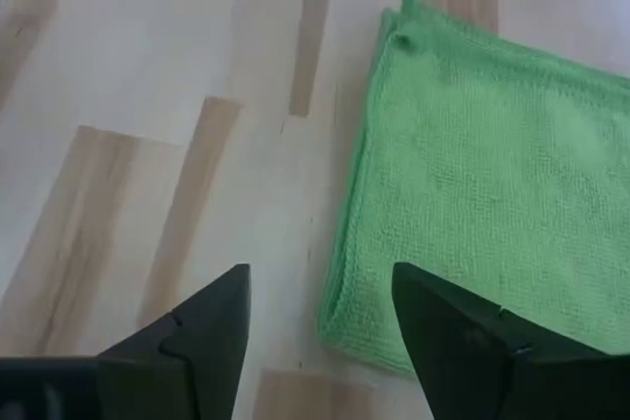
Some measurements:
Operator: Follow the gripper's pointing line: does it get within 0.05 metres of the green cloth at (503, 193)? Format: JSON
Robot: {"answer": false}
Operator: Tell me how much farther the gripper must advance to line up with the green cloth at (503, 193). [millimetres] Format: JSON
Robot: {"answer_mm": 55}
